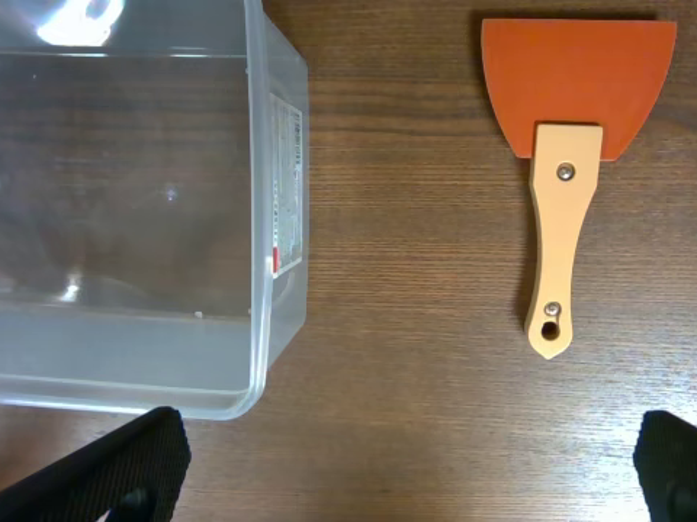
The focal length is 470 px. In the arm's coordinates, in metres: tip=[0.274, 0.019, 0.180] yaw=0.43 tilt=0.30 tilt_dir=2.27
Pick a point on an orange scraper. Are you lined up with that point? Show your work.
Orange scraper: pixel (577, 71)
Where the gripper would land: (434, 275)
Gap right in the picture ≈ 0.074 m
Gap up in the picture ≈ 0.113 m
Picture right, in the arm's axes = (cos(yaw), sin(yaw)) = (cos(0.43), sin(0.43)) = (0.909, 0.417)
Picture up, in the arm's axes = (-sin(yaw), cos(yaw)) = (-0.417, 0.909)
Move = gap right * picture right + gap up * picture up = 0.074 * (0.909, 0.417) + 0.113 * (-0.417, 0.909) = (0.020, 0.134) m
Target = tip + move = (0.274, 0.019) + (0.020, 0.134) = (0.294, 0.153) m
Length of the move = sqrt(0.020^2 + 0.134^2) = 0.135 m
Lined up (within 0.02 m)? 0.135 >= 0.02, so no
